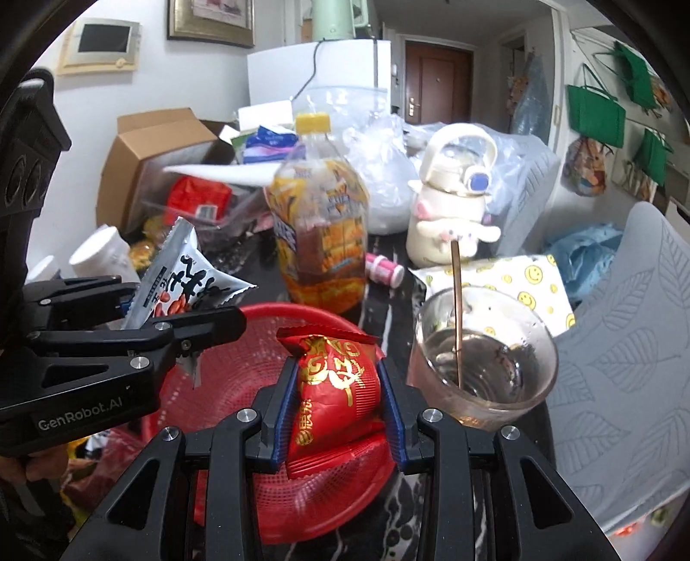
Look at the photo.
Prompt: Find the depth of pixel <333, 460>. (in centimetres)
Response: 8.4 cm

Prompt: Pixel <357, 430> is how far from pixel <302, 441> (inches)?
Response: 0.9 in

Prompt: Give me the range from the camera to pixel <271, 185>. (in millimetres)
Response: 229 mm

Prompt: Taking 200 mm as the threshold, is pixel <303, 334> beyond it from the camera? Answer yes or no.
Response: no

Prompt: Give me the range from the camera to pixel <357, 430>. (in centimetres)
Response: 9.3 cm

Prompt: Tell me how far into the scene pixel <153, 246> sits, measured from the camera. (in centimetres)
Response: 39.7 cm

